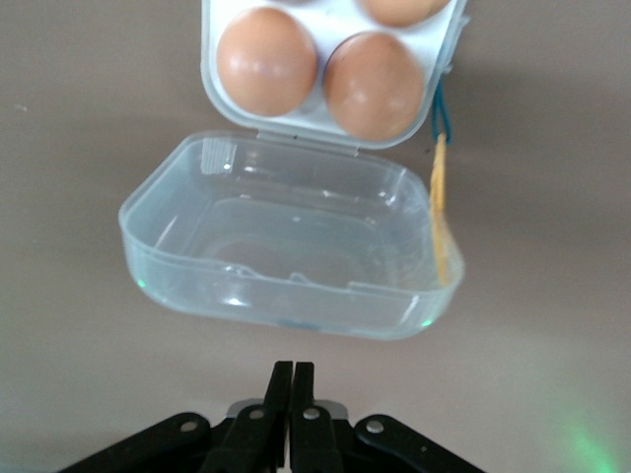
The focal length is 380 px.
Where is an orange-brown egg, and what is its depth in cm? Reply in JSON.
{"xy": [266, 51], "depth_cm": 14.7}
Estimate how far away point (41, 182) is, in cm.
23.4
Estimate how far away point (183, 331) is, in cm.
31.2
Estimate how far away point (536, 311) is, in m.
0.29
